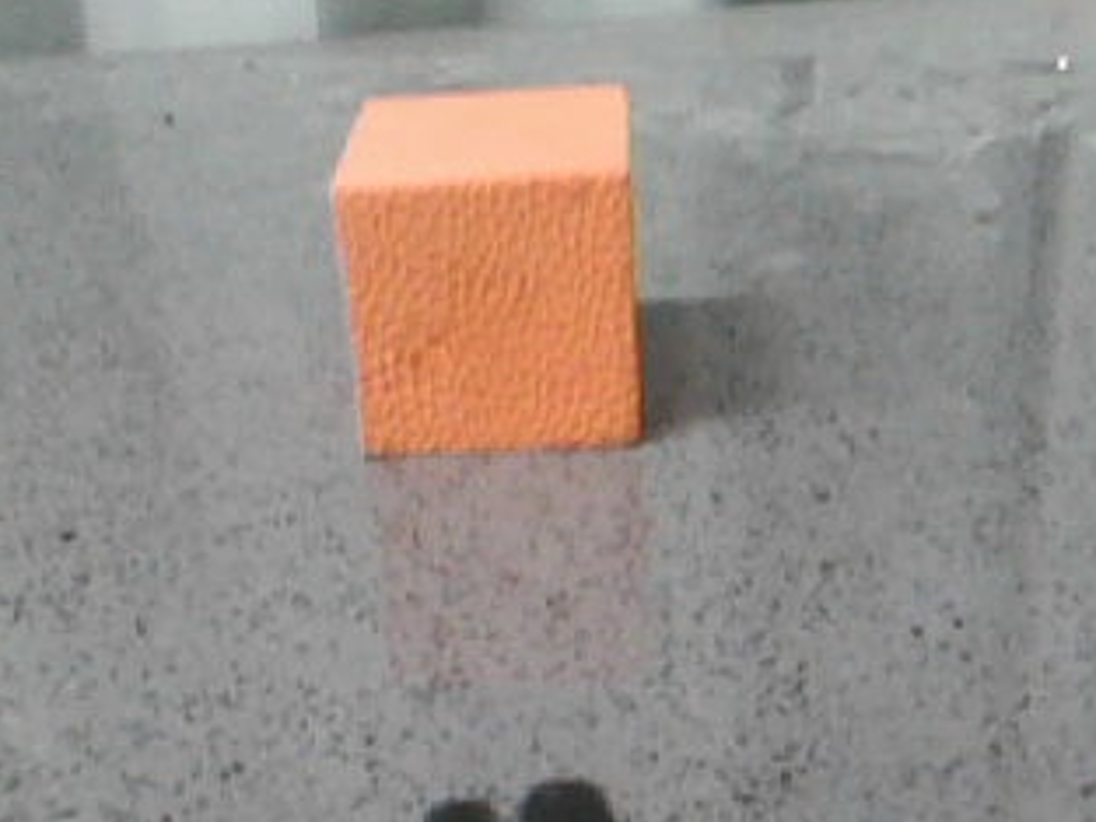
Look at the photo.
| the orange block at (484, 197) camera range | 13.3 in. |
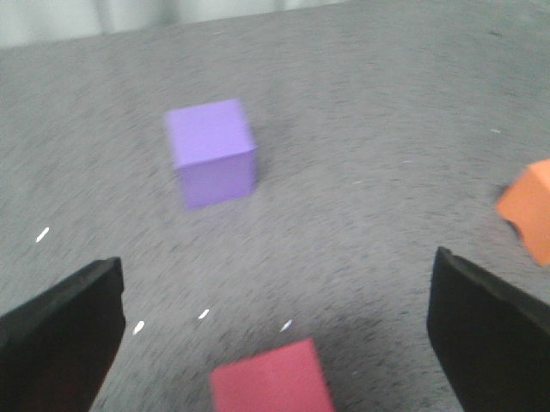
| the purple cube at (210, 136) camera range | 13.5 in. |
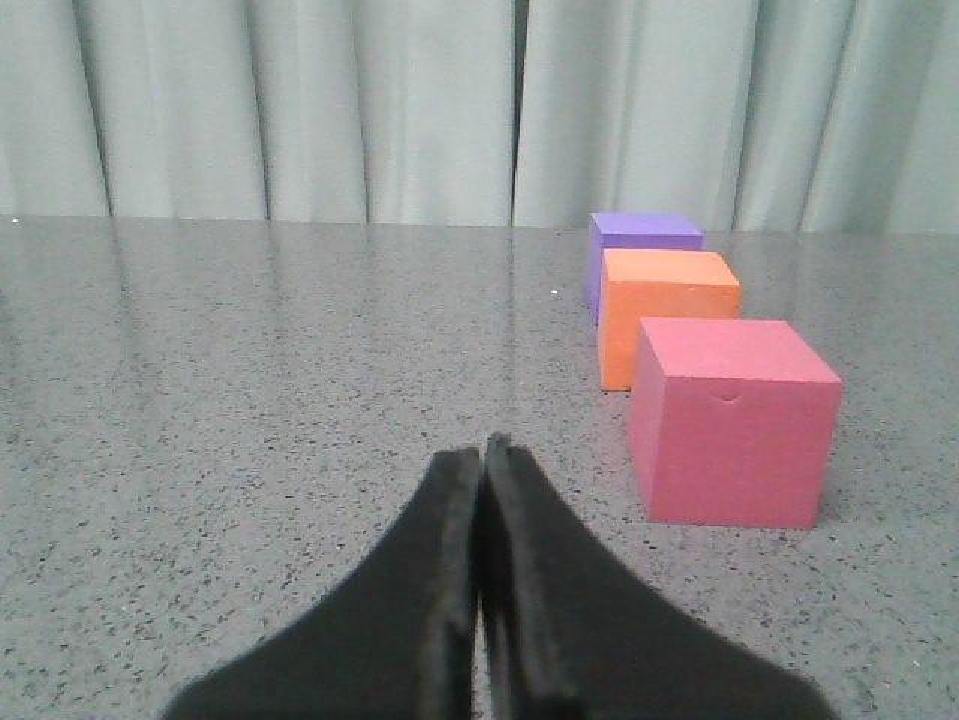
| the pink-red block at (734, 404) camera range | 10.1 in. |
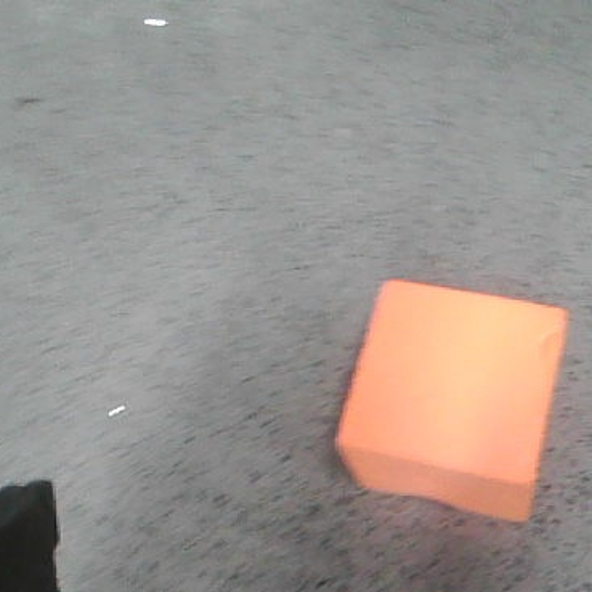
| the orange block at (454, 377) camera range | 9.9 in. |
